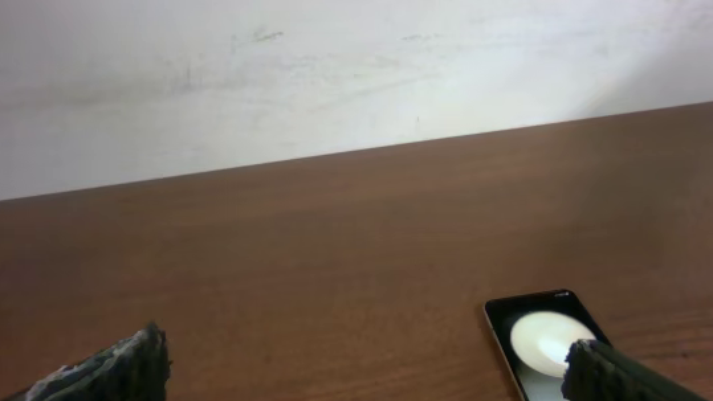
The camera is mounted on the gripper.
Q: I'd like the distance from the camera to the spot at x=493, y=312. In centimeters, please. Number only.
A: 31
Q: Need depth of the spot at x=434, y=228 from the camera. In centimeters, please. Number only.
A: 43
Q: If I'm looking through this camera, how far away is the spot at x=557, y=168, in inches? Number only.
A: 20
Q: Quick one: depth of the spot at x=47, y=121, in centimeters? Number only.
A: 57
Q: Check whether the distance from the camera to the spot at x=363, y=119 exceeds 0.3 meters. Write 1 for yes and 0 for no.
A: 1
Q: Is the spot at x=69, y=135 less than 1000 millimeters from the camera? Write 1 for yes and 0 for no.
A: 1
